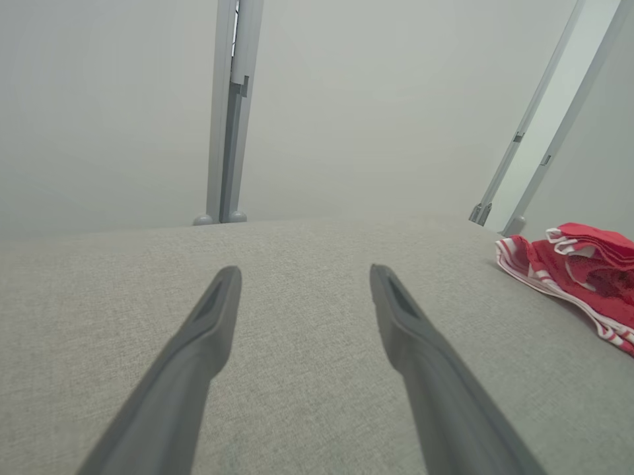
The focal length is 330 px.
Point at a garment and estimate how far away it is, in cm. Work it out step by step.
Position in the image: (608, 284)
Edges: (578, 307), (626, 238)
Size in pixels = √((626 − 578)² + (307 − 238)²) = 84 px
True size ≈ 8.1 cm
Depth = focal length × true size ÷ size in pixels = 330 × 8.1 ÷ 84 = 31.8 cm
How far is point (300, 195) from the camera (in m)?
0.75
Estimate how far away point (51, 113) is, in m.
0.43
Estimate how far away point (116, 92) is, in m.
0.47
